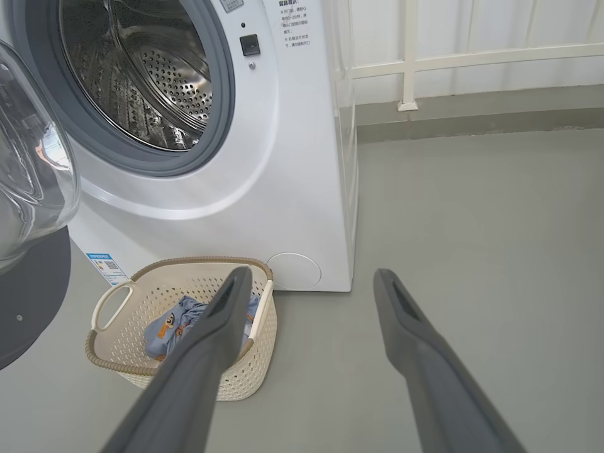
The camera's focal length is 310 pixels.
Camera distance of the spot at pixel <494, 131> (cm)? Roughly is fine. Roughly 103 centimetres.
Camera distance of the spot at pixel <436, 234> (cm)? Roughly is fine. Roughly 70 centimetres.
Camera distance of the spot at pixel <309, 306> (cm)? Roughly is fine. Roughly 60 centimetres.
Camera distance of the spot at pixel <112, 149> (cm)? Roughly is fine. Roughly 50 centimetres.
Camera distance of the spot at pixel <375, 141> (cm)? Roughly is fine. Roughly 112 centimetres.
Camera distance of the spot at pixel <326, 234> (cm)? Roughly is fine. Roughly 50 centimetres.
